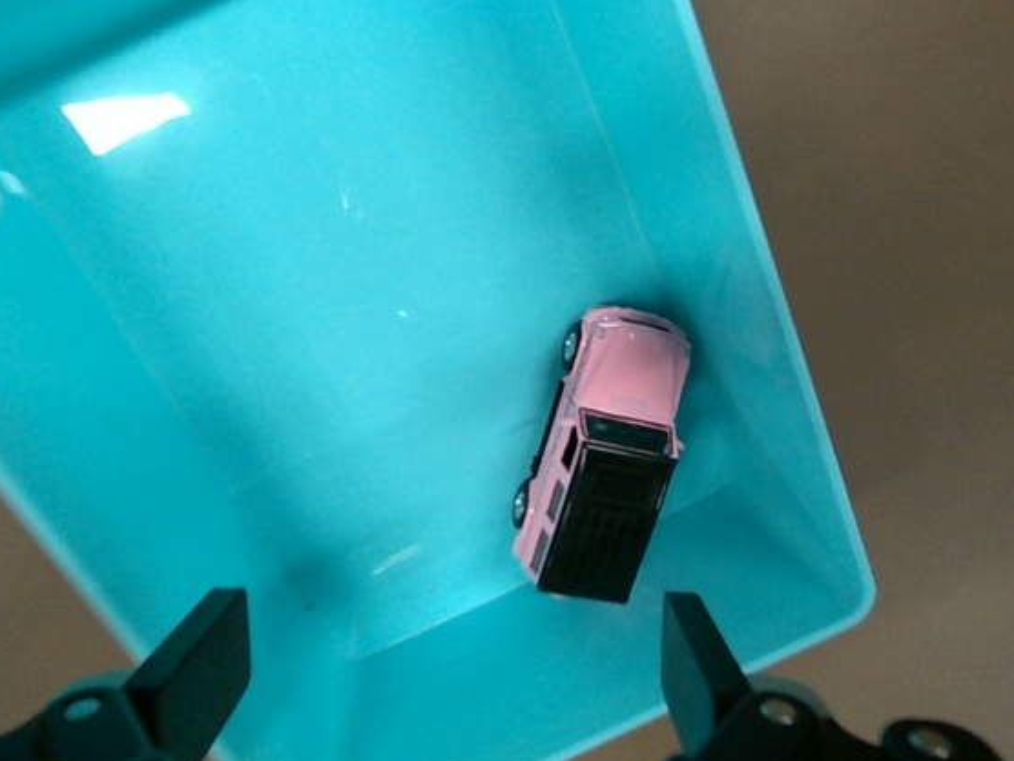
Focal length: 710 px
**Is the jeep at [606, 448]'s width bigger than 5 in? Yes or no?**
No.

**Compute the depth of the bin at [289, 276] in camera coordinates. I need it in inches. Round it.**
12 in.

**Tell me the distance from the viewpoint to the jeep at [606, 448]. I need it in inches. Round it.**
11 in.

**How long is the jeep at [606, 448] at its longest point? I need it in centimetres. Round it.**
13 cm.

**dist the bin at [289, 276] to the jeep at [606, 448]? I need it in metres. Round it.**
0.15 m.

